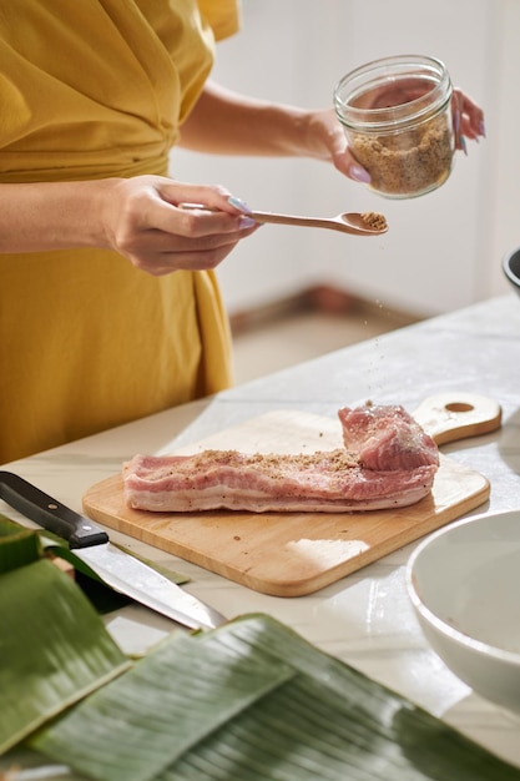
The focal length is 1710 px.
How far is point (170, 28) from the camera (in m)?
1.40
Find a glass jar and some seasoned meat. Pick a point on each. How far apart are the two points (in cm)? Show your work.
Glass jar: pixel (399, 122), depth: about 128.9 cm
Seasoned meat: pixel (296, 477), depth: about 123.4 cm
Gap in the image plane: about 27.6 cm
Depth gap = 128.9 - 123.4 = 5.5 cm
Distance = sqrt(gap in the image plane^2 + depth gap^2) = sqrt(27.6^2 + 5.5^2) = 28.1 cm
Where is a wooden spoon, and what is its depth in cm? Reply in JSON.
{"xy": [333, 223], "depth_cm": 123.6}
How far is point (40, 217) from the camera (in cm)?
126.9
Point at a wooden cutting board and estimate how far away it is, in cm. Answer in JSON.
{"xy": [304, 535], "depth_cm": 119.3}
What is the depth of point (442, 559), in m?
1.07
